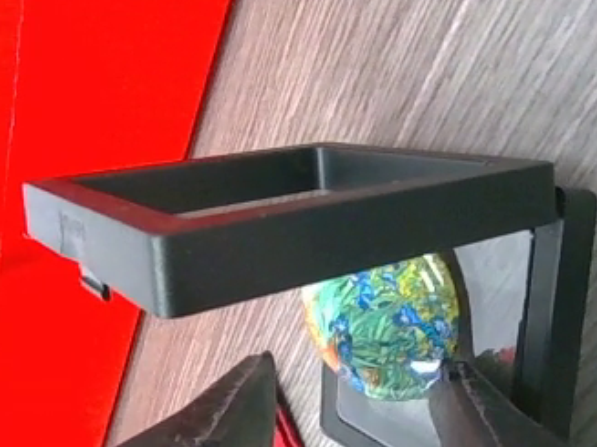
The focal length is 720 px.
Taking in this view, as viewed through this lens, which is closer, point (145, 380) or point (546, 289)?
point (546, 289)

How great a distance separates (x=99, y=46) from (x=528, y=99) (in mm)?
125

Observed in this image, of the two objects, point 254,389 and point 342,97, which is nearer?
point 254,389

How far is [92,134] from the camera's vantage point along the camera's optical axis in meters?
0.229

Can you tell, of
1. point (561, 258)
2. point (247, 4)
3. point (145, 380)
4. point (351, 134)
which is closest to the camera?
point (561, 258)

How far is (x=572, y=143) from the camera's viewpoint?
0.126m

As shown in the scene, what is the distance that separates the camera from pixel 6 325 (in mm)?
262

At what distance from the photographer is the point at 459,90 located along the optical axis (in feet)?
0.495

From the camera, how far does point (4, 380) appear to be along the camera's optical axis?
28.3cm

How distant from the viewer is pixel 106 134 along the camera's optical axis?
23.3 centimetres

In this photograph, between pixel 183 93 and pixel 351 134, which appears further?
pixel 183 93

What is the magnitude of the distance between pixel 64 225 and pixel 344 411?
90 millimetres

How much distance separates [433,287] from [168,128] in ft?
0.434

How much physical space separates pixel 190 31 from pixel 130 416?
0.645 feet

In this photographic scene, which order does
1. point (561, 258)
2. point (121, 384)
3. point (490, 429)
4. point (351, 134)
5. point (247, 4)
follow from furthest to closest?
point (121, 384)
point (247, 4)
point (351, 134)
point (561, 258)
point (490, 429)

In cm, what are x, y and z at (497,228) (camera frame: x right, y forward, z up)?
(3.3, 11.5, -0.1)

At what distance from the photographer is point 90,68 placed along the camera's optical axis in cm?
21.2

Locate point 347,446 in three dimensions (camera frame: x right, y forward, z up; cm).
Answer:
(1.3, 17.8, -5.7)

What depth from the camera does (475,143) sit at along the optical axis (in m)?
0.147

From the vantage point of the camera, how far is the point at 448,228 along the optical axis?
0.110 meters

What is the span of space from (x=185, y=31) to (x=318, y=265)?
0.146m

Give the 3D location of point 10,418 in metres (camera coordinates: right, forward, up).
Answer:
(-0.120, 0.302, -0.082)
